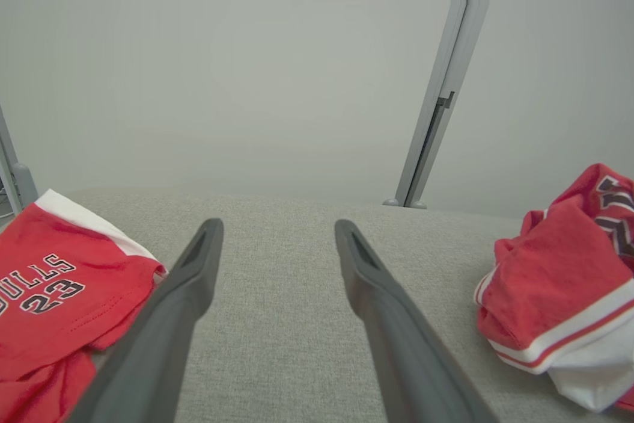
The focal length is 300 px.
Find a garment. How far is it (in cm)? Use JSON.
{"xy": [573, 295], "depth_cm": 17.1}
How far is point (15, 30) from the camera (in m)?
0.61
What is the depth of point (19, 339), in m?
0.17
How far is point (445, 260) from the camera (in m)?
0.31
